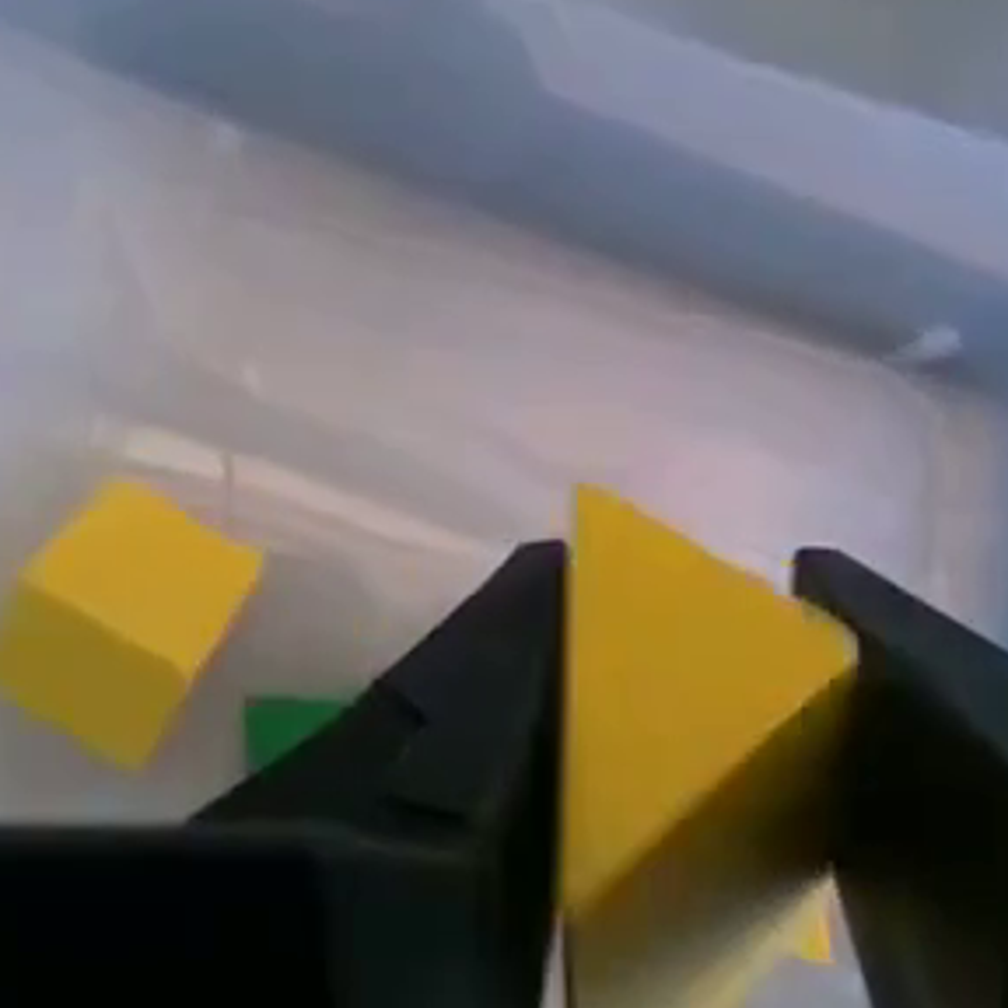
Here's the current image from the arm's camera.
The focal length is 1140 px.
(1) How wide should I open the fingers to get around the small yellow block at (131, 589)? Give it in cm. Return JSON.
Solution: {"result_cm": 3.2}
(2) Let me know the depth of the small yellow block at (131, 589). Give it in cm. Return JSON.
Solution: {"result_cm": 19.1}
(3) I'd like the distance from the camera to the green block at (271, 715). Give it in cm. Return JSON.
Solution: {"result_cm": 20.4}
